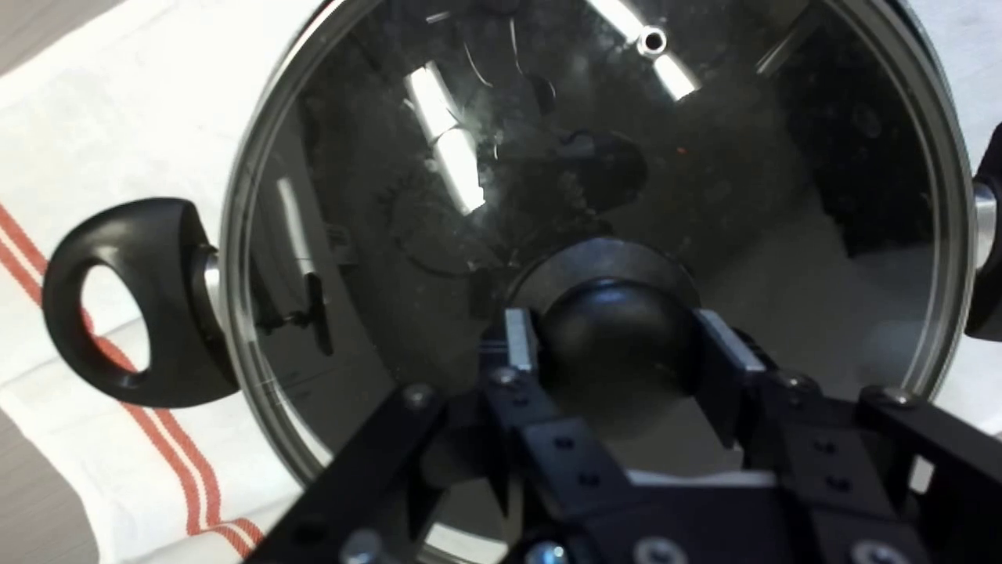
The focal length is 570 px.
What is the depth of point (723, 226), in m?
0.195
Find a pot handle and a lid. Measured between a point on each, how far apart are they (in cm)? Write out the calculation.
Pot handle: at (149, 306), depth ~ 21.2 cm
Lid: at (744, 196), depth ~ 19.2 cm
Offset in the image plane ~ 21.5 cm
Depth offset = 21.2 - 19.2 = 2.0 cm
Total distance = sqrt(offset in the image plane**2 + depth offset**2) = sqrt(21.5**2 + 2.0**2) = 21.6 cm
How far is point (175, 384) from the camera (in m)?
0.227
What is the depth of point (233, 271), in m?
0.202
